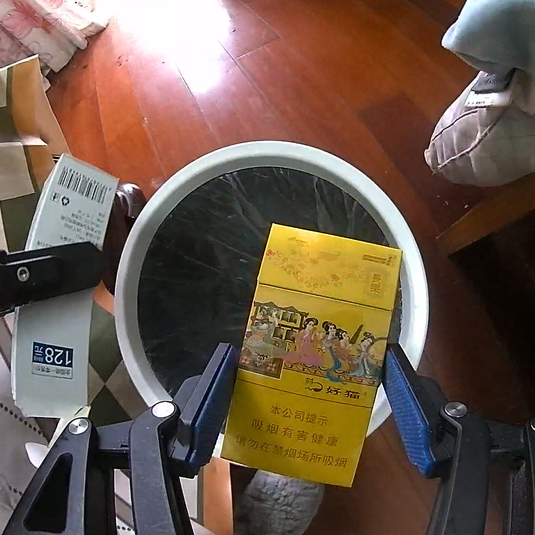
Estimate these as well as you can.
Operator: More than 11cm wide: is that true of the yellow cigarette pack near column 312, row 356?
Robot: No.
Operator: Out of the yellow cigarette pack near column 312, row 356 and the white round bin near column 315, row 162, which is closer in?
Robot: yellow cigarette pack
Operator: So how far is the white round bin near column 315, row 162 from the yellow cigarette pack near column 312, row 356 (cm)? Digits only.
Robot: 15.1
